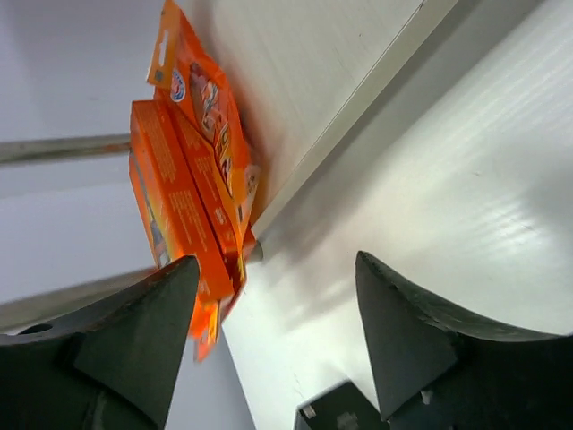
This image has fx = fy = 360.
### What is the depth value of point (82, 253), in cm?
57 cm

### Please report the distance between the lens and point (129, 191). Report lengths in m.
0.65 m

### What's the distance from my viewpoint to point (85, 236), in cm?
59 cm

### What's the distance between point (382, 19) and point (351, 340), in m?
0.24 m

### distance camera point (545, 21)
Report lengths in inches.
5 in

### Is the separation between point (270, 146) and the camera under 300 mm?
Yes

